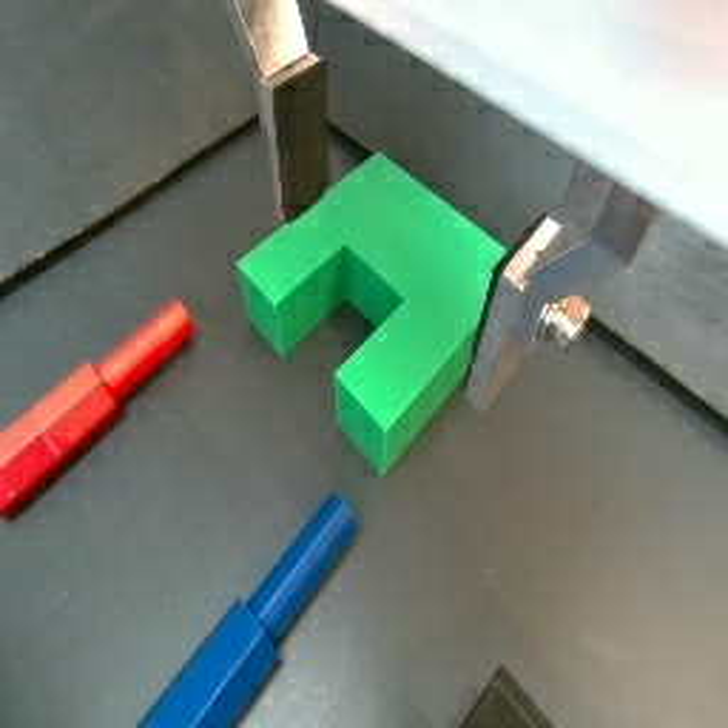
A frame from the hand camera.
Give the 3D distance separating point x=92, y=530 and point x=112, y=129.
Answer: 181 millimetres
distance from camera to point x=140, y=44?
Answer: 271 millimetres
what depth is point x=203, y=490 at
Answer: 193 millimetres
Quick one: point x=462, y=129 or point x=359, y=592, which is farther out from the camera?
Answer: Point x=462, y=129
Say the depth of point x=649, y=621.
Answer: 169 millimetres
